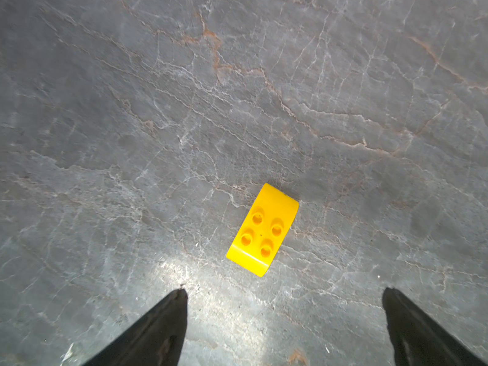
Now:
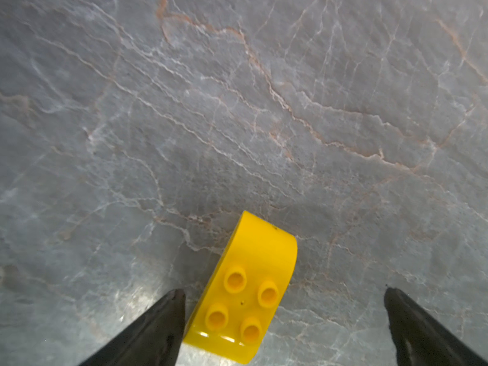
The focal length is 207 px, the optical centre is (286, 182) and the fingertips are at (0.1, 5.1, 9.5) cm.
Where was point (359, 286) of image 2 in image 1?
[349, 239]
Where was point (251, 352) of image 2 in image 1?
[265, 266]
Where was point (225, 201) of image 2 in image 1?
[254, 176]
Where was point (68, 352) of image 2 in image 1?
[171, 260]
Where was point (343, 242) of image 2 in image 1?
[335, 206]
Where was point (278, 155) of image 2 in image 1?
[287, 146]
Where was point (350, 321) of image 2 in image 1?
[342, 264]
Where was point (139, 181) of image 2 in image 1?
[205, 165]
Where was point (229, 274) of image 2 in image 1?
[253, 216]
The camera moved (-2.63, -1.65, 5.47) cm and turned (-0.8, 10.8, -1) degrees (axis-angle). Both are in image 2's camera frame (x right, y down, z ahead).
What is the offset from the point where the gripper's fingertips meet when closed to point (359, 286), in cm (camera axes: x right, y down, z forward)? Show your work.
Match in image 1: (349, 239)
Lens distortion: small
With the camera's turn undone = (349, 239) rotated by (0.8, -10.8, 1) degrees = (307, 235)
Shift in x = 307 − 359 = -52 px
Pixels from centre = 307 − 286 = 21 px
Depth = (focal length × move right − pixels from centre × move ahead) ÷ shift = (207 × (-2.63) − 21 × 5.47) ÷ (-52) = (-544.41 − 114.87) ÷ (-52) = -659.28 ÷ (-52) = 12.7 cm
Right of the camera ≈ 4.5 cm
Down from the camera ≈ 5.9 cm
Offset = (right, down, depth) − fingertips = (4.5, 5.9, 12.7) − (0.1, 5.1, 9.5) = (4.4, 0.8, 3.2) cm
Is that point where the fingertips would close? no
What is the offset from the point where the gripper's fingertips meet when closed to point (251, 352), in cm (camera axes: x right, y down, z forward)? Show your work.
Match in image 1: (265, 266)
Lens distortion: small
With the camera's turn undone = (265, 266) rotated by (0.8, -10.8, 1) degrees = (223, 265)
Shift in y = 265 − 352 = -87 px
Pixels from centre = 265 − 182 = 83 px
Depth = (focal length × move down − pixels from centre × move ahead) ÷ shift = (207 × (-1.65) − 83 × 5.47) ÷ (-87) = (-341.55 − 454.01) ÷ (-87) = -795.56 ÷ (-87) = 9.1 cm
Right of the camera ≈ -1.5 cm
Down from the camera ≈ 7.0 cm
Offset = (right, down, depth) − fingertips = (-1.5, 7.0, 9.1) − (0.1, 5.1, 9.5) = (-1.6, 1.9, -0.4) cm
Is that point where the fingertips would close? maybe
